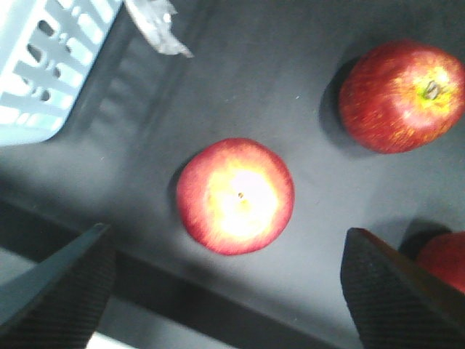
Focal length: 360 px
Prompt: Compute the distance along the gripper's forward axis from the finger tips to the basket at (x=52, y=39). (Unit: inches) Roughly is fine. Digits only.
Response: 4

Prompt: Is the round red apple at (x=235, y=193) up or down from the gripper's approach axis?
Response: down

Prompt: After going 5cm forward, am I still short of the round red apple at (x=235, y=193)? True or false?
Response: True.

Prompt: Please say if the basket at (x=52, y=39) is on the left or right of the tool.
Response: left

